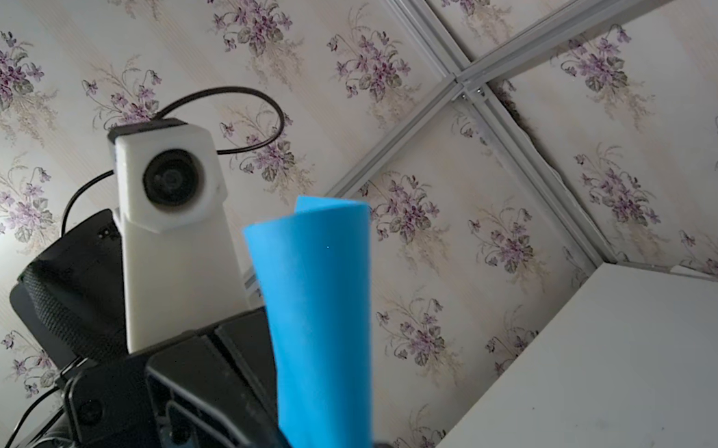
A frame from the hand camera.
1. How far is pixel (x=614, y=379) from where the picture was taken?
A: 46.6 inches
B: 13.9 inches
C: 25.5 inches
C
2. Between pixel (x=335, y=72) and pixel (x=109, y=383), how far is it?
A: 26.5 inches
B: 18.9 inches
A
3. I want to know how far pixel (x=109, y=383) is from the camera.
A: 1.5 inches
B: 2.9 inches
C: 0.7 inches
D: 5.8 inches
D
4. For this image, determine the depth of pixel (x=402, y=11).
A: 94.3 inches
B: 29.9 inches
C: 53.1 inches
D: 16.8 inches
B
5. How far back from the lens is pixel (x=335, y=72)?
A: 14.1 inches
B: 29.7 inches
B
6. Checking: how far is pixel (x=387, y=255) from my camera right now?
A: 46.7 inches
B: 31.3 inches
B
